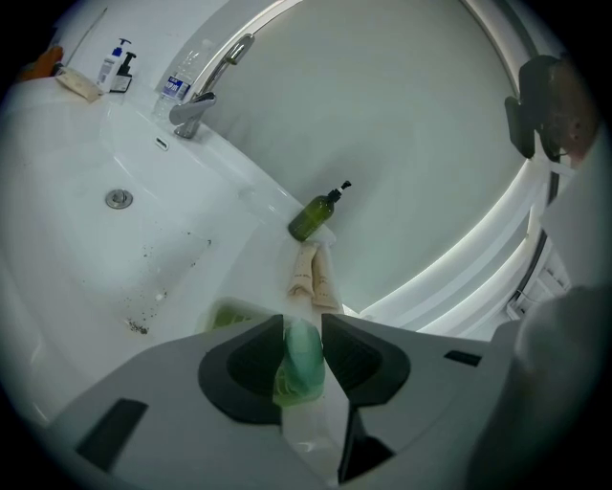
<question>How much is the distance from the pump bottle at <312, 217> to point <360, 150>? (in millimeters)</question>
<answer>389 millimeters</answer>
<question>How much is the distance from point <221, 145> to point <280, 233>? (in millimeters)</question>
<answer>279 millimeters</answer>
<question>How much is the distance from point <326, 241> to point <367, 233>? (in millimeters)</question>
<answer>341 millimeters</answer>
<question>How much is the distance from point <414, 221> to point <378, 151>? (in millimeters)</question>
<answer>396 millimeters</answer>
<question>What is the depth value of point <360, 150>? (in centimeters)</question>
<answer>48.1 centimeters</answer>
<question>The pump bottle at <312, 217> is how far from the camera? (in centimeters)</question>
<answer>33.2 centimeters</answer>
